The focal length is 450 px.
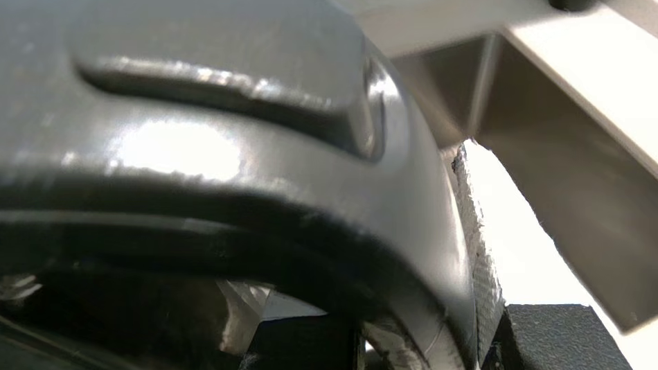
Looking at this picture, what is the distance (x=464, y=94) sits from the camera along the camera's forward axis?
583 millimetres

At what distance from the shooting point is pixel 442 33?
0.548m

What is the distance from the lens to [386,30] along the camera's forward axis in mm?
562

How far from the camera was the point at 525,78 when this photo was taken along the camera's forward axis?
0.509 metres

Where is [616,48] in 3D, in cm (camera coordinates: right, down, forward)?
(34.6, -16.5, 50.7)

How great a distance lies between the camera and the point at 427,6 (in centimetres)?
57.2

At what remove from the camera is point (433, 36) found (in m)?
0.548

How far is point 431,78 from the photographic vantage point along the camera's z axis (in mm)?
561

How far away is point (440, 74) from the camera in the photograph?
0.559 metres

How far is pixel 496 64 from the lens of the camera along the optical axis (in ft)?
1.786
